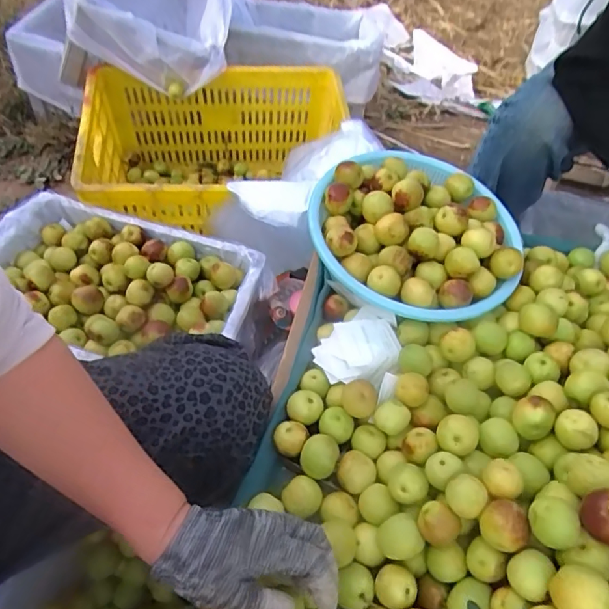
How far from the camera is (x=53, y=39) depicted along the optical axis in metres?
1.13

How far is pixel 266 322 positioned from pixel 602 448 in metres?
0.55

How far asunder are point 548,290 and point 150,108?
3.060 feet

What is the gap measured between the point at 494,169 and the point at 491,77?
1.47 metres

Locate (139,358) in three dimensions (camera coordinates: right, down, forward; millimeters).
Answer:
(-165, 54, 505)

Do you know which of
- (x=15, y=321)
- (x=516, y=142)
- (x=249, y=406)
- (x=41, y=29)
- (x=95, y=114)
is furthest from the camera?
(x=41, y=29)

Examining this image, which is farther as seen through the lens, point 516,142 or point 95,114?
point 95,114

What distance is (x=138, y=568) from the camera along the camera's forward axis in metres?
0.67

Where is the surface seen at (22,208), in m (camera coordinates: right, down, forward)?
(-0.467, -0.159, 0.835)

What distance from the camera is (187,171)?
1.27 meters

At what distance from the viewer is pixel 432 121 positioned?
5.170 ft

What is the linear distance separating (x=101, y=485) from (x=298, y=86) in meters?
0.96

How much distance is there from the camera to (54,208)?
0.89 meters

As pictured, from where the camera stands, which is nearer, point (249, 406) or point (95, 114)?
point (249, 406)

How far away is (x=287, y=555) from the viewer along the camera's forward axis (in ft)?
1.20

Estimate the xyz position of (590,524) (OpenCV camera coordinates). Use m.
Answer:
(0.217, 0.167, 0.384)

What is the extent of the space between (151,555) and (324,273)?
0.39 m

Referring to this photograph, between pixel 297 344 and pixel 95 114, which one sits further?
pixel 95 114

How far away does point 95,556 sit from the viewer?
2.209 feet

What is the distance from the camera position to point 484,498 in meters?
0.43

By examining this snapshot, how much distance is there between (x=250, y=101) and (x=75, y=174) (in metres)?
0.47

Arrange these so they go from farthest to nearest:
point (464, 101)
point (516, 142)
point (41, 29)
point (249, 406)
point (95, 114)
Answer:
point (464, 101) > point (41, 29) > point (95, 114) > point (516, 142) > point (249, 406)

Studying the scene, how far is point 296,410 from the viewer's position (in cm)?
52.6
